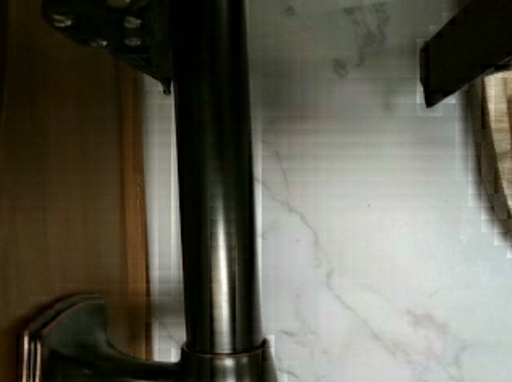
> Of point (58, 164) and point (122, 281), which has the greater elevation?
point (58, 164)
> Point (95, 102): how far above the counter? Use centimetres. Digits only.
4.8
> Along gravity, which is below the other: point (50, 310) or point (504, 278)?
point (504, 278)
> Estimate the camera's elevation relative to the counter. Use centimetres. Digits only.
21.3
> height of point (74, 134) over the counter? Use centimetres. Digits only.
6.5
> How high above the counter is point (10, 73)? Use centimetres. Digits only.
10.0
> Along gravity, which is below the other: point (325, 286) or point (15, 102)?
point (325, 286)
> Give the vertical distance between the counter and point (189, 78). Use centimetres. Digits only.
8.4
